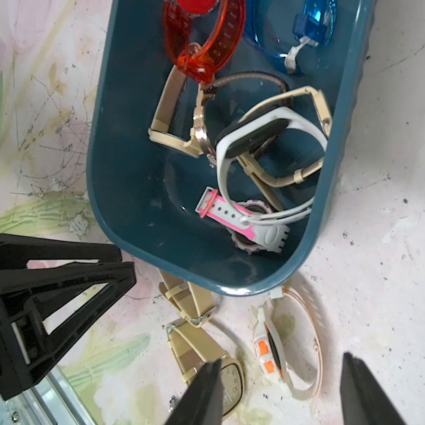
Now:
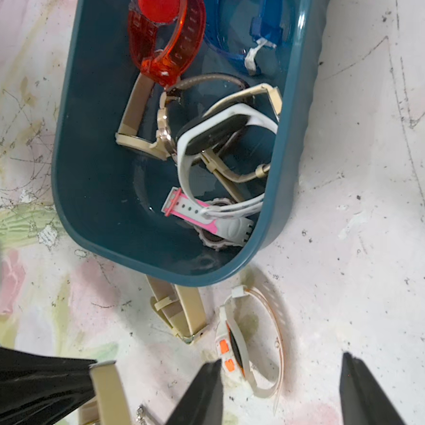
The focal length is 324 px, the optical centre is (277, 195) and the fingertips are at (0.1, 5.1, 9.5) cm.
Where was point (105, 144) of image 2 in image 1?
[136, 140]
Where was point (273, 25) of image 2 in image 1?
[317, 23]
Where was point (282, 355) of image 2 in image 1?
[321, 357]
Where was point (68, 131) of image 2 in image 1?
[102, 124]
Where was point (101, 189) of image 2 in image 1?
[135, 185]
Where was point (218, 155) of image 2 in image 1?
[253, 156]
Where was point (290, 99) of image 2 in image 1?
[343, 113]
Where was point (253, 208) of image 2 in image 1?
[294, 218]
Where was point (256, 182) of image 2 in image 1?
[293, 187]
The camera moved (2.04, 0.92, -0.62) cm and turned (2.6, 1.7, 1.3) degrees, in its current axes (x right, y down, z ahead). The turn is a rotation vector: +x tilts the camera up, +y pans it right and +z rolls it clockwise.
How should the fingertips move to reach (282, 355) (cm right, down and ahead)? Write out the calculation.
In image 1: (321, 357)
Lens distortion: small
With the camera's turn undone = (321, 357) rotated by (-2.6, -1.7, -1.3) degrees = (316, 374)
Parallax in x = 316 - 282 = 34 px
Pixels from centre = 316 - 277 = 39 px
Depth = (focal length * move right - pixels from centre * move ahead) / parallax = (324 * 2.04 - 39 * (-0.62)) / 34 = (660.96 - (-24.18)) / 34 = 685.14 / 34 = 20.2 cm
Right of the camera ~ 0.3 cm
Down from the camera ~ 9.3 cm
Offset = (right, down, depth) - fingertips = (0.3, 9.3, 20.2) - (0.1, 5.1, 9.5) = (0.2, 4.2, 10.7) cm
If I closed now, would that point be between the fingertips? no
